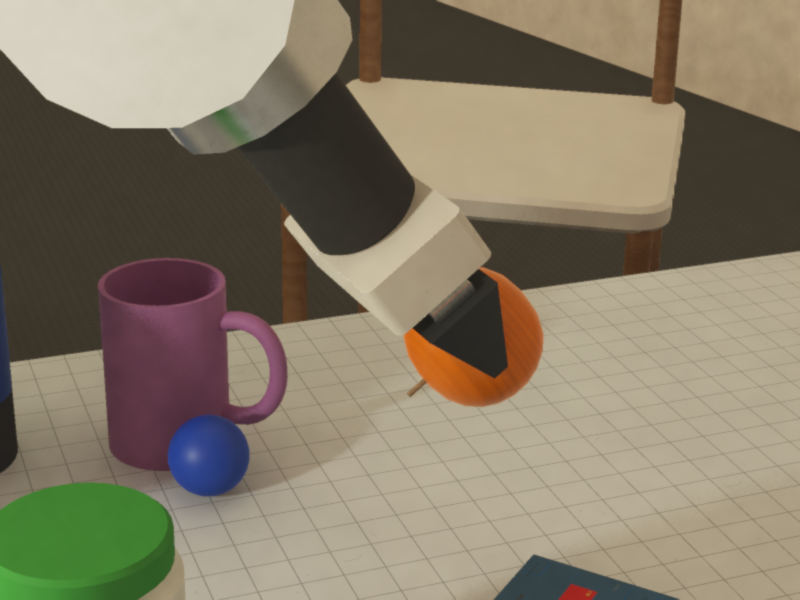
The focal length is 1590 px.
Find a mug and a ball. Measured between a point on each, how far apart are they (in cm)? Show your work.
Mug: at (173, 355), depth ~ 83.3 cm
Ball: at (208, 455), depth ~ 81.2 cm
Gap across the image ~ 5.5 cm
Depth gap = 83.3 - 81.2 = 2.1 cm
Total distance = sqrt(gap across the image**2 + depth gap**2) = sqrt(5.5**2 + 2.1**2) = 5.9 cm
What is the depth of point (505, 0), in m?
4.194
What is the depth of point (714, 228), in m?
2.876
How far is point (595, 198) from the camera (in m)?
1.680
